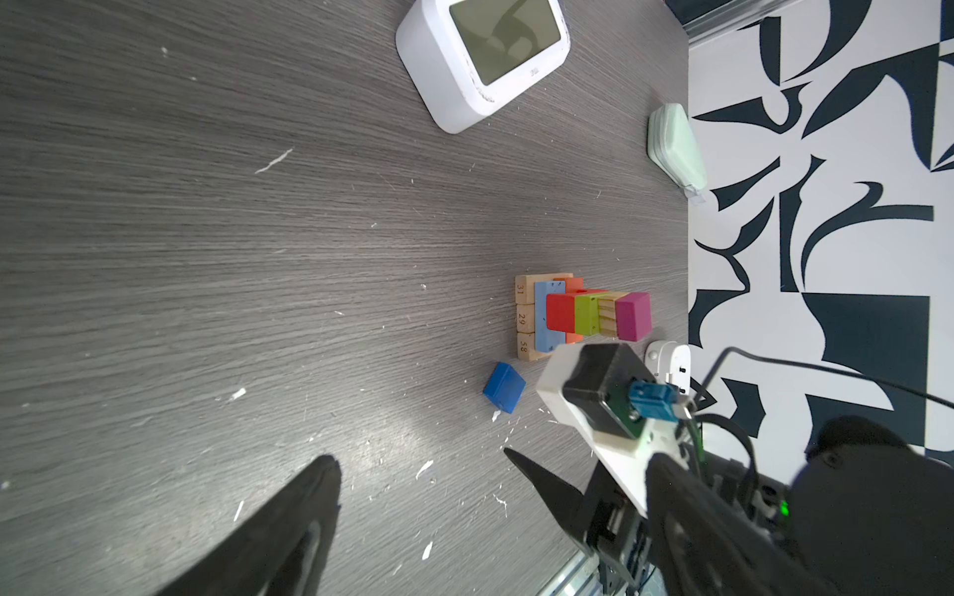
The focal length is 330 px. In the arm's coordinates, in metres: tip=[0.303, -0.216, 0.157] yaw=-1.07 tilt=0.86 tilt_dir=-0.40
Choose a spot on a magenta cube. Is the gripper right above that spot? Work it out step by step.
Magenta cube: pixel (634, 315)
Where the gripper would land: (322, 382)
Offset right in the image ≈ 0.188 m
Offset up in the image ≈ 0.033 m
Image right, in the arm's axes = (cos(yaw), sin(yaw)) = (cos(-1.07), sin(-1.07)) = (0.480, -0.877)
Image up, in the arm's axes = (-sin(yaw), cos(yaw)) = (0.877, 0.480)
Move = offset right · image right + offset up · image up = 0.188 · (0.480, -0.877) + 0.033 · (0.877, 0.480) = (0.119, -0.149) m
Goal = tip + move = (0.303, -0.216) + (0.119, -0.149) = (0.422, -0.365) m
Length of the move = √(0.119² + (-0.149)²) = 0.191 m
Lined up (within 0.02 m)? 0.191 ≥ 0.02, so no
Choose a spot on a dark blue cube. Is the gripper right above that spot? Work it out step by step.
Dark blue cube: pixel (505, 386)
Where the gripper would land: (322, 382)
Offset right in the image ≈ 0.142 m
Offset up in the image ≈ -0.024 m
Image right, in the arm's axes = (cos(yaw), sin(yaw)) = (cos(-1.07), sin(-1.07)) = (0.480, -0.877)
Image up, in the arm's axes = (-sin(yaw), cos(yaw)) = (0.877, 0.480)
Move = offset right · image right + offset up · image up = 0.142 · (0.480, -0.877) + (-0.024) · (0.877, 0.480) = (0.047, -0.136) m
Goal = tip + move = (0.303, -0.216) + (0.047, -0.136) = (0.350, -0.352) m
Length of the move = √(0.047² + (-0.136)²) = 0.144 m
Lined up (within 0.02 m)? 0.144 ≥ 0.02, so no
